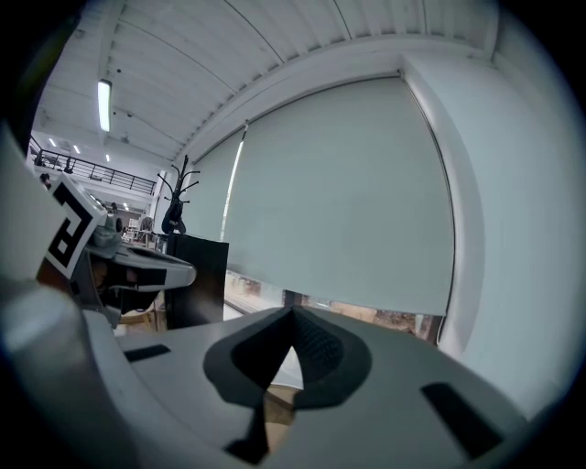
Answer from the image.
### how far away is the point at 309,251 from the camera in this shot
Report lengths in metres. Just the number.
0.797

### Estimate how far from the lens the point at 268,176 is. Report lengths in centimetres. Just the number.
105.2

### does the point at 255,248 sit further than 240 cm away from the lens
no

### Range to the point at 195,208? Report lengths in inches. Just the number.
67.6

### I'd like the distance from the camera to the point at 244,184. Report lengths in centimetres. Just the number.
119.2

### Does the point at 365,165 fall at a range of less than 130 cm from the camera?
yes

